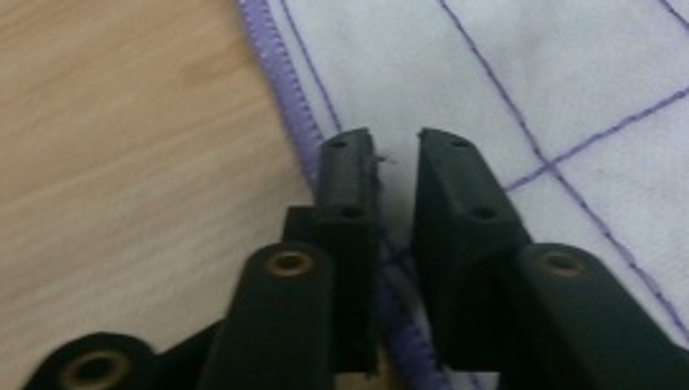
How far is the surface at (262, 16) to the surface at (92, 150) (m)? Looks like 0.051 m.
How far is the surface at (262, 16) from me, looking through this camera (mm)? Depth: 133 mm.
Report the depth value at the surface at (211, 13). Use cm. I'd estimate 13.6 cm.
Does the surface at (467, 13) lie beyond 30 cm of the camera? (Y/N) N
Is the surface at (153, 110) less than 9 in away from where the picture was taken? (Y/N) Y
